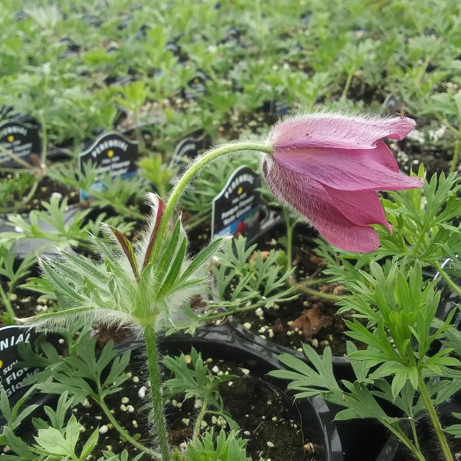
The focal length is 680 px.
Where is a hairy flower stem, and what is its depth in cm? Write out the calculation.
Pixel: (191, 176)
Edges: (150, 260), (238, 142)
Span in the image = sqrt((238 - 150)^2 + (260 - 142)^2) = 147 px
True span ≈ 4.3 cm
Distance from the camera = focal length * true span / span in the image = 680 * 4.3 / 147 = 19.9 cm
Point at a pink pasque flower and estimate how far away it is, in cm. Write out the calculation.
Pixel: (337, 172)
Edges: (275, 126), (391, 227)
Span in the image = sqrt((391 - 275)^2 + (227 - 126)^2) = 154 px
True span ≈ 4.7 cm
Distance from the camera = focal length * true span / span in the image = 680 * 4.7 / 154 = 20.8 cm
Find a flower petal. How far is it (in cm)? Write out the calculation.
Pixel: (349, 168)
Edges: (272, 156), (422, 180)
Span in the image = sqrt((422 - 272)^2 + (180 - 156)^2) = 152 px
True span ≈ 4.5 cm
Distance from the camera = focal length * true span / span in the image = 680 * 4.5 / 152 = 20.1 cm
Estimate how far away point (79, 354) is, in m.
0.249
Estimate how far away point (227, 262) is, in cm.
27.0
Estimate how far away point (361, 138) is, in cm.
20.2
